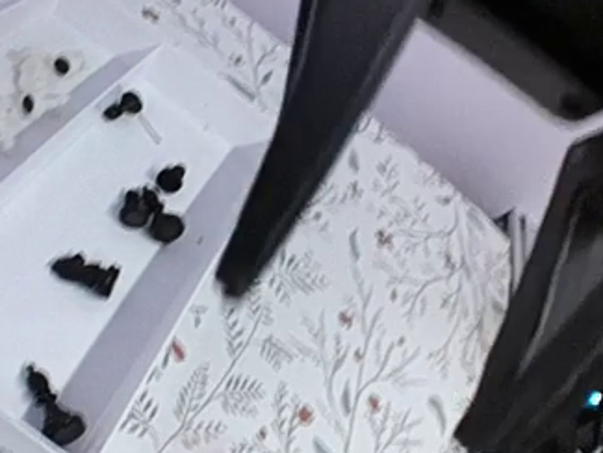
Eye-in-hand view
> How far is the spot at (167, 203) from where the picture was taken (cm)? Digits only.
35.7
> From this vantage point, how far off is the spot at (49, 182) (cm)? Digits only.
31.2
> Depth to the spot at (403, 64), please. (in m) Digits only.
0.592
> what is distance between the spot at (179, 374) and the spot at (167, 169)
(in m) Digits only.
0.121
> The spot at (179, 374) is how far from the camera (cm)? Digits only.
30.0
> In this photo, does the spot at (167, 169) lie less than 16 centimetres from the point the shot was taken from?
no
